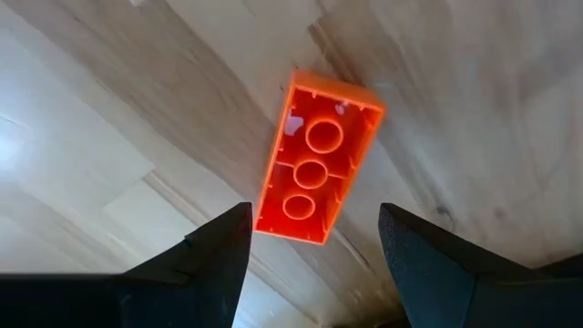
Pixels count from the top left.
Question: remaining TCP advance to the small orange rectangular plastic brick?
Answer: about 0.8 centimeters

Question: What is the two-direction offset between the gripper axis and the small orange rectangular plastic brick?
Answer: left: 0.2 centimeters, up: 2.1 centimeters

